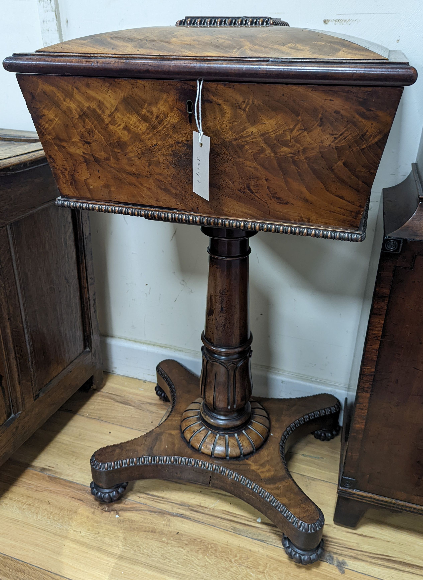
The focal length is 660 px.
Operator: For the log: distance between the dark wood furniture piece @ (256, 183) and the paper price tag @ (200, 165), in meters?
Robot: I'd say 0.070 m.
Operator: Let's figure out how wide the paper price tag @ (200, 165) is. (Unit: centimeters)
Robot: Close to 1.9 cm.
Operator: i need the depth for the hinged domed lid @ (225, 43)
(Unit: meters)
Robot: Maybe 0.772 m.
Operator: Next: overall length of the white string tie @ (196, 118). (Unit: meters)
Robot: close to 0.075 m
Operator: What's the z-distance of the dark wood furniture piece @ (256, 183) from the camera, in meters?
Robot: Around 0.791 m.
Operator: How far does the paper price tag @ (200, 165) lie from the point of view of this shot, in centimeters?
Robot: Close to 78.7 cm.
